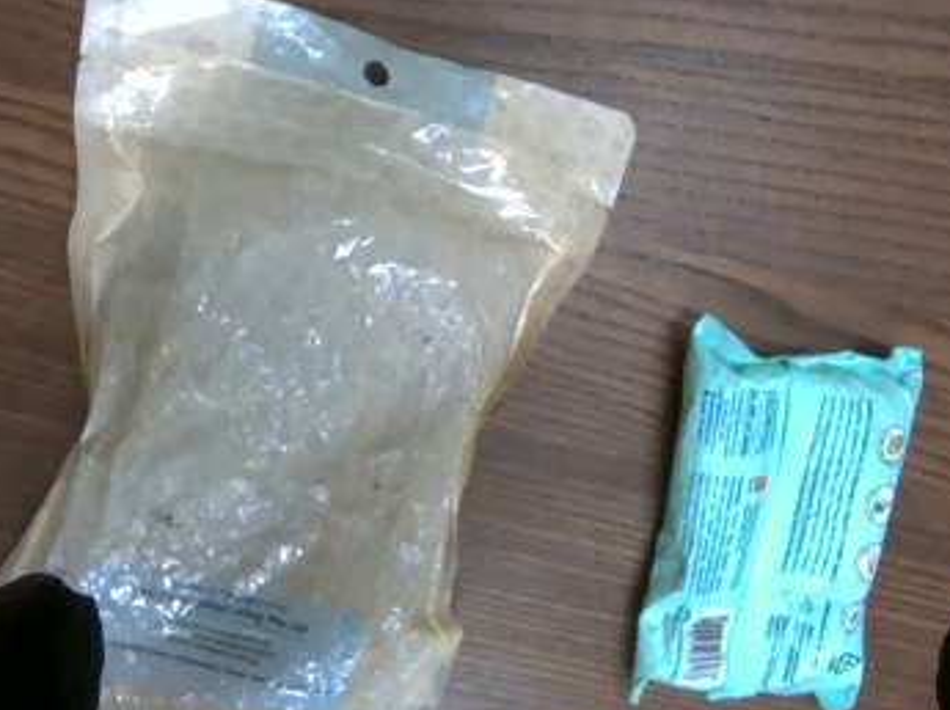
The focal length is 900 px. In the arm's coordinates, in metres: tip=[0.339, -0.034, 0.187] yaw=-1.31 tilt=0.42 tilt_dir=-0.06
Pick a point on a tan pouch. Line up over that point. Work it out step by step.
Tan pouch: pixel (351, 191)
Where the gripper would land: (424, 400)
Offset right in the picture ~ -0.020 m
Offset up in the picture ~ 0.059 m
Picture right, in the arm's axes = (cos(yaw), sin(yaw)) = (cos(-1.31), sin(-1.31)) = (0.258, -0.966)
Picture up, in the arm's axes = (-sin(yaw), cos(yaw)) = (0.966, 0.258)
Move = offset right * picture right + offset up * picture up = -0.020 * (0.258, -0.966) + 0.059 * (0.966, 0.258) = (0.052, 0.035) m
New position = tip + move = (0.339, -0.034) + (0.052, 0.035) = (0.391, 0.001) m
Length of the move = sqrt(0.052**2 + 0.035**2) = 0.063 m
Lined up already (within 0.02 m)? 0.063 >= 0.02, so no
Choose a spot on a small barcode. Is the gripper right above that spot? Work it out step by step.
Small barcode: pixel (706, 645)
Where the gripper would land: (424, 400)
Offset right in the picture ~ 0.092 m
Offset up in the picture ~ -0.083 m
Picture right, in the arm's axes = (cos(yaw), sin(yaw)) = (cos(-1.31), sin(-1.31)) = (0.258, -0.966)
Picture up, in the arm's axes = (-sin(yaw), cos(yaw)) = (0.966, 0.258)
Move = offset right * picture right + offset up * picture up = 0.092 * (0.258, -0.966) + (-0.083) * (0.966, 0.258) = (-0.056, -0.110) m
New position = tip + move = (0.339, -0.034) + (-0.056, -0.110) = (0.283, -0.144) m
Length of the move = sqrt((-0.056)**2 + (-0.110)**2) = 0.123 m
Lined up (within 0.02 m)? 0.123 >= 0.02, so no
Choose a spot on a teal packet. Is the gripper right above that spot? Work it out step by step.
Teal packet: pixel (797, 419)
Where the gripper would land: (424, 400)
Offset right in the picture ~ 0.114 m
Offset up in the picture ~ -0.008 m
Picture right, in the arm's axes = (cos(yaw), sin(yaw)) = (cos(-1.31), sin(-1.31)) = (0.258, -0.966)
Picture up, in the arm's axes = (-sin(yaw), cos(yaw)) = (0.966, 0.258)
Move = offset right * picture right + offset up * picture up = 0.114 * (0.258, -0.966) + (-0.008) * (0.966, 0.258) = (0.022, -0.112) m
New position = tip + move = (0.339, -0.034) + (0.022, -0.112) = (0.361, -0.146) m
Length of the move = sqrt(0.022**2 + (-0.112)**2) = 0.114 m
Lined up (within 0.02 m)? 0.114 >= 0.02, so no
